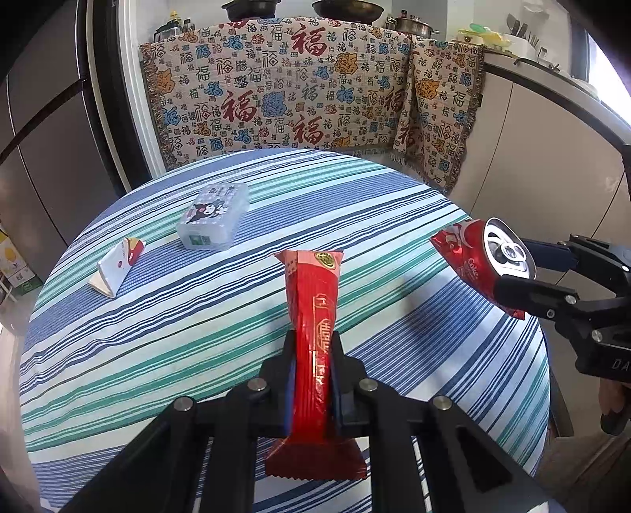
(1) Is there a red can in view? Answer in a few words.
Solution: Yes, there is.
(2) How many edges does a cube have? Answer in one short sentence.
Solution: A cube has twelve edges.
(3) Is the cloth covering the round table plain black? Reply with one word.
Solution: No
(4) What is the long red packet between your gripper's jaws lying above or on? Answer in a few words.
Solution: The striped tablecloth
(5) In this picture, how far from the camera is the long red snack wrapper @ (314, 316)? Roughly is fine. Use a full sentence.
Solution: The range from the camera to the long red snack wrapper @ (314, 316) is 11 centimeters.
